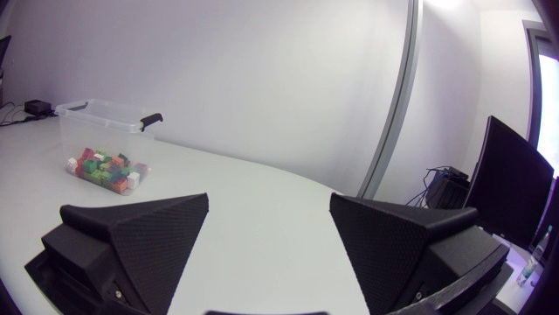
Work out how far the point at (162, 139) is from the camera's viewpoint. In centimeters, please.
Estimated at 77.0cm.

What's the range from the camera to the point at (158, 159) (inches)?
About 23.4in from the camera.

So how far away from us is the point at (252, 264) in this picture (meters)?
Close to 0.317m.

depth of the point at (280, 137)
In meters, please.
The camera is 0.840m from the point at (280, 137).

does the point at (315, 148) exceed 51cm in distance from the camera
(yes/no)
yes

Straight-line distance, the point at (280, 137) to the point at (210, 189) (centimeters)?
About 40.6cm apart.

